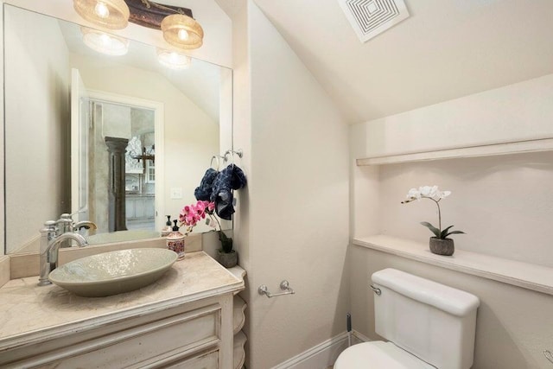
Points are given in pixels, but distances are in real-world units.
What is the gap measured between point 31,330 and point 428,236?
199 centimetres

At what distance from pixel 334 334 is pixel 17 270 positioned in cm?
180

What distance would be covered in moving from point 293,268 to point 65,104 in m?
1.52

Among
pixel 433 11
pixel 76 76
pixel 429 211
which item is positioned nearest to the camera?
pixel 433 11

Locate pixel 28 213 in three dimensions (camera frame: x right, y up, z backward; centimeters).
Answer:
(-112, -13, -108)

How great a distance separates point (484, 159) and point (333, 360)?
5.29 ft

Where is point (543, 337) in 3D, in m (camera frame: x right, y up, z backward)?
(1.11, -0.64, -0.99)

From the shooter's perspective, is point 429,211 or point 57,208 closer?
point 57,208

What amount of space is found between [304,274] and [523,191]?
4.18ft

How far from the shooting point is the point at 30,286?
974 mm

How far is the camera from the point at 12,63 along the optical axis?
103 cm

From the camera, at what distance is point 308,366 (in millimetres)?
1519

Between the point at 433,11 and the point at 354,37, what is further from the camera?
the point at 354,37

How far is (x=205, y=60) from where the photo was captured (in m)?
1.49

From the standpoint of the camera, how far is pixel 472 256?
136 centimetres

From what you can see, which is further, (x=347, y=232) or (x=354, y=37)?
(x=347, y=232)

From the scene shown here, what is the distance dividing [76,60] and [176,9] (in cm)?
61

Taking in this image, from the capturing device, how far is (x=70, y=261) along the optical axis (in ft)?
3.73

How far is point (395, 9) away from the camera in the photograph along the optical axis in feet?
3.56

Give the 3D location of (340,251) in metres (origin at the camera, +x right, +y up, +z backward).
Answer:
(0.47, -0.49, -1.72)

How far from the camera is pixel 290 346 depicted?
57.4 inches

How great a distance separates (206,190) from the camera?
1.40 meters

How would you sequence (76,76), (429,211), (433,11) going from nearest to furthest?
(433,11), (76,76), (429,211)
